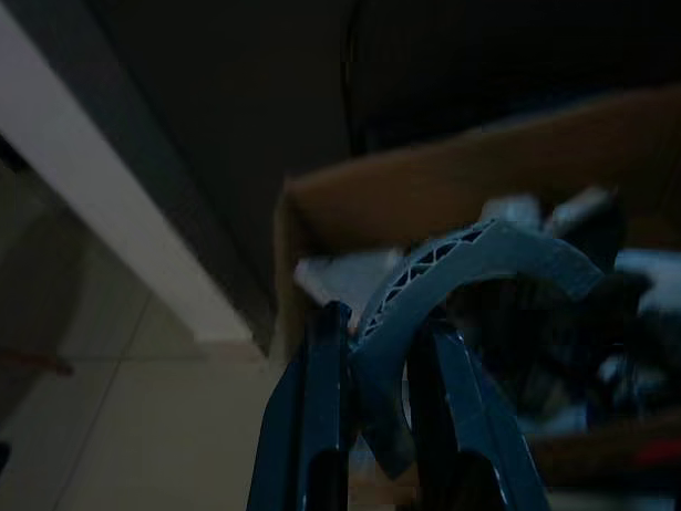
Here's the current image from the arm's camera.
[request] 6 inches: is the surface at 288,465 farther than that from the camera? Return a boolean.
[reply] false
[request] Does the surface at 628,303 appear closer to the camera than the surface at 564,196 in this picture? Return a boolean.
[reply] true
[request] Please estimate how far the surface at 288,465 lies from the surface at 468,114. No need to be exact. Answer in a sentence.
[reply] My estimate is 15 inches.
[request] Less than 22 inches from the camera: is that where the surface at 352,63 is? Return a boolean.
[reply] true
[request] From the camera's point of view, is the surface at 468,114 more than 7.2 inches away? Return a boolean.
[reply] true
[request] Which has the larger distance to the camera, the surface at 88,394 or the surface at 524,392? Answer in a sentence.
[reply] The surface at 88,394 is further away.
